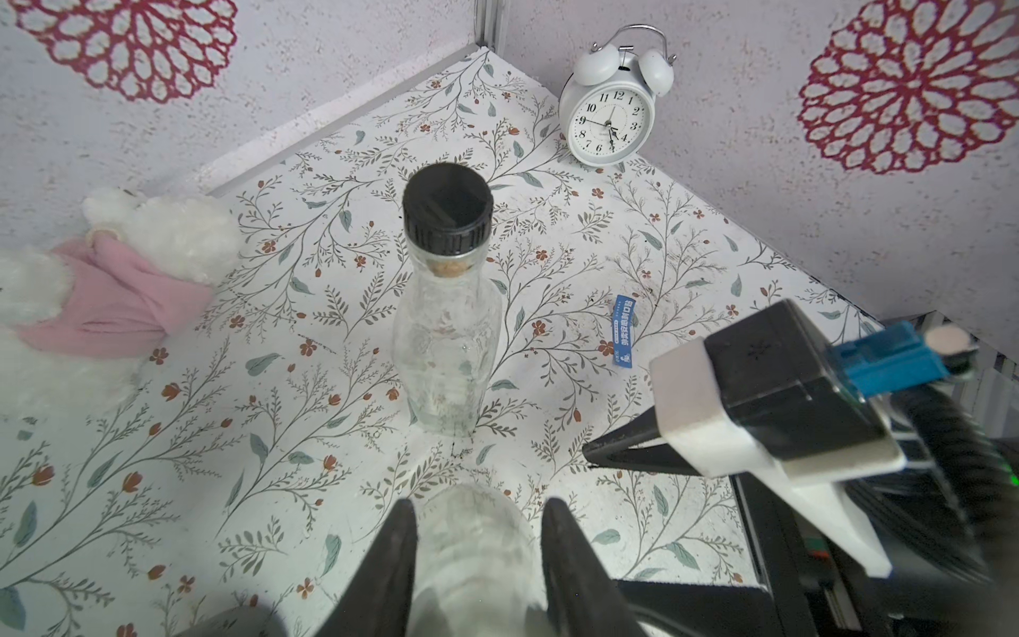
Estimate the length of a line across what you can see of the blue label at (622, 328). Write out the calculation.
True span ≈ 7.3 cm
Endpoints: (621, 366), (624, 295)
Span in the image = sqrt((624 - 621)^2 + (366 - 295)^2) = 71 px
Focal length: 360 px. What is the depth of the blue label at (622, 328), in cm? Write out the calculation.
Depth = focal length * true span / span in the image = 360 * 7.3 / 71 = 37.0 cm
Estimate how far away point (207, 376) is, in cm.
34.0
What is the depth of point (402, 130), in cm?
49.2
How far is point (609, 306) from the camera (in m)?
0.401
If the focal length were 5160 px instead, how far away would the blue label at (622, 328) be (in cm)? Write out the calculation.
Depth = focal length * true span / span in the image = 5160 * 7.3 / 71 = 530.5 cm
